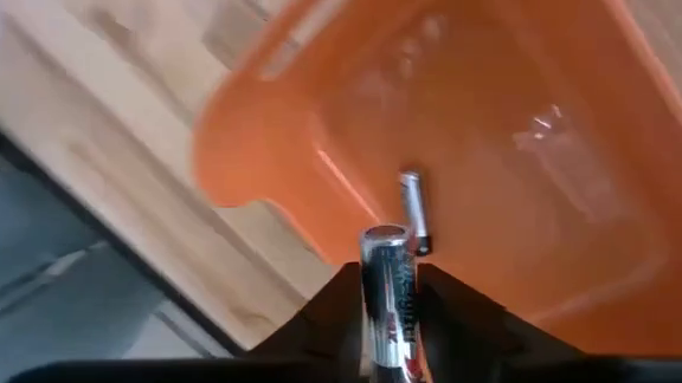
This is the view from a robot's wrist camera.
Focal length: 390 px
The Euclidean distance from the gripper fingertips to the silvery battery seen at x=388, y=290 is 14 millimetres.
